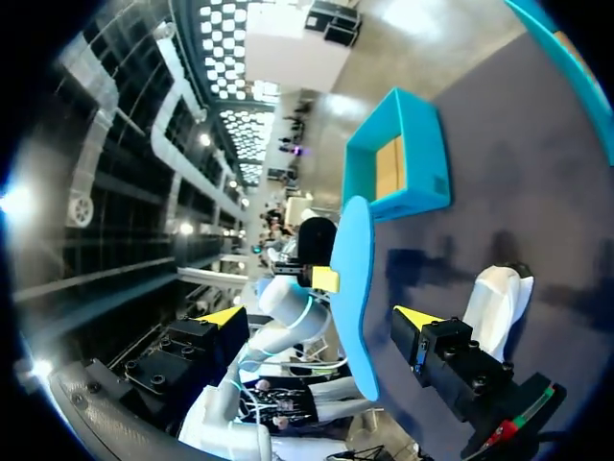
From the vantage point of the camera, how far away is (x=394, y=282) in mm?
589

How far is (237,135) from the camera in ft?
22.383

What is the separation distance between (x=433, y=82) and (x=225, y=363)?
7.120 feet

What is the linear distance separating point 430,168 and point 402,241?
25.6 centimetres

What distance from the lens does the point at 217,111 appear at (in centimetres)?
596.4

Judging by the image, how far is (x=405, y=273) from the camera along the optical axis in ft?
1.786

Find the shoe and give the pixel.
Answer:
(494, 307)

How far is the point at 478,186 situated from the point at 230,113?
833.7 centimetres

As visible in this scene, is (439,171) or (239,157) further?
(239,157)

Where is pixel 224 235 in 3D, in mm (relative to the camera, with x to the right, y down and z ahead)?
(-3773, -15, 7368)

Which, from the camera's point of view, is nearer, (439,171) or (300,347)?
(439,171)

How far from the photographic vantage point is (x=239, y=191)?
7.464 m

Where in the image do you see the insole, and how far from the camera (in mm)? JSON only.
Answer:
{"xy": [354, 289], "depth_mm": 185}

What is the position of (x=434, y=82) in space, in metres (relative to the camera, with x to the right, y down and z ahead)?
(1.042, -1.412, 1.226)

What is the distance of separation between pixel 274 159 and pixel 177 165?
3.785m

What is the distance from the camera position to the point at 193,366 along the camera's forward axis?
48 millimetres

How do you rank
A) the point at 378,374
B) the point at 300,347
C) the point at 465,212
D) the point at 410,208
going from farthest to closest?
1. the point at 300,347
2. the point at 378,374
3. the point at 410,208
4. the point at 465,212

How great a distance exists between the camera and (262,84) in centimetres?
527.5

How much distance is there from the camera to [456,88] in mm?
330
